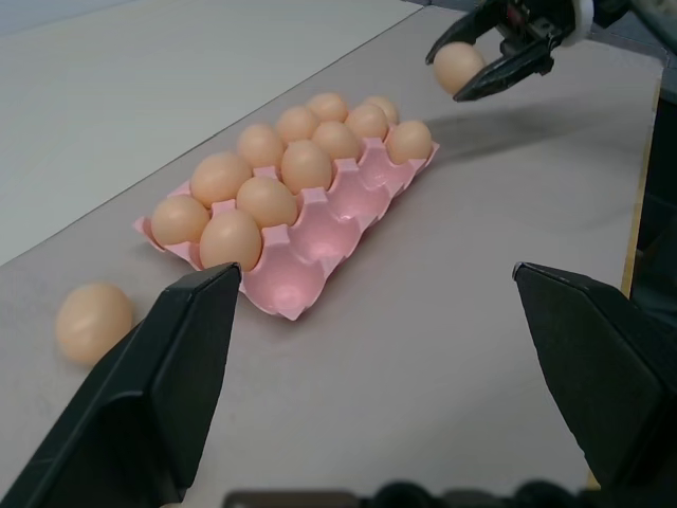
Depth of the surface at <627, 334> from the viewer? Somewhere near 0.066 m.
Find the depth of the surface at <183, 382>. Its depth is about 0.067 m.
Tell me the distance from the viewpoint to the surface at <113, 227>. Maybe 0.315 m.
For this image, determine the depth of the surface at <638, 331>. It's about 0.067 m away.
Give me the range from the camera to the surface at <328, 153>. About 0.328 m from the camera.
Measure how far the surface at <638, 331> and the surface at <183, 382> are from each other. approx 0.074 m
Let me know how far beyond the surface at <570, 282> the surface at <601, 268> sits along the viewing direction. By about 0.221 m.
